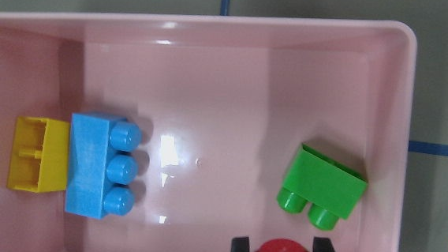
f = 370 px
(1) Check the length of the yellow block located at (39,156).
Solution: 6.4 centimeters
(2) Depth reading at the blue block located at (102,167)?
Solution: 33.4 centimeters
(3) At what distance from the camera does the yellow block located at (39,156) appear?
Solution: 31.7 centimeters
